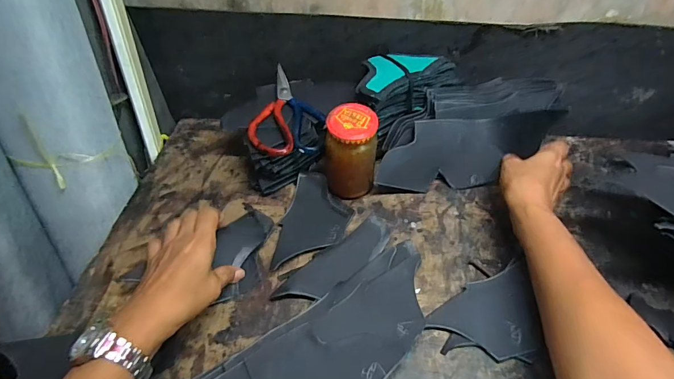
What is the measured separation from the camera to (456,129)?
0.508 meters

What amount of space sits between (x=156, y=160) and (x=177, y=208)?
0.114 metres

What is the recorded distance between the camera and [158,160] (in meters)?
0.573

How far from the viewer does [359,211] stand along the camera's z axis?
0.491 metres

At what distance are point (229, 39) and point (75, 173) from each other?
0.294 meters

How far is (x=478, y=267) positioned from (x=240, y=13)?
47.6cm

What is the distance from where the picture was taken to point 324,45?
562 mm

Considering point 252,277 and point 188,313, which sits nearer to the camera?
point 188,313

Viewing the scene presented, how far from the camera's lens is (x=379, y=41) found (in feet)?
1.800

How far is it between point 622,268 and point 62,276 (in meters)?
0.697

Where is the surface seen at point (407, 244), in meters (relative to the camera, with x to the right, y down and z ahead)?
(0.081, 0.064, 0.446)

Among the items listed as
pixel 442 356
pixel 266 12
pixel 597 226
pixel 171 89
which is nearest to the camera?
pixel 442 356

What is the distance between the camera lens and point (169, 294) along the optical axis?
1.085 ft

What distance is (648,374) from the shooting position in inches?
9.42

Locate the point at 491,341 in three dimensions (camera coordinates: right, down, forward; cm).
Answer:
(15.2, 14.9, 37.9)

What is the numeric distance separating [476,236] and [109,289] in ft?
1.389

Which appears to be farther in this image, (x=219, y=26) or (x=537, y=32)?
(x=219, y=26)

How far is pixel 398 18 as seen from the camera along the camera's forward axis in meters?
0.532

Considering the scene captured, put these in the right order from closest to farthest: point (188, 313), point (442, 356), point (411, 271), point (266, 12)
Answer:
1. point (188, 313)
2. point (442, 356)
3. point (411, 271)
4. point (266, 12)

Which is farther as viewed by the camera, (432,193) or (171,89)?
(171,89)

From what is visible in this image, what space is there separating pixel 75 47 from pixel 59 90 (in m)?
0.048

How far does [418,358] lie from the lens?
1.228 feet

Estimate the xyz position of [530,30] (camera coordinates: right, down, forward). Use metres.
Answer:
(0.256, -0.210, 0.502)
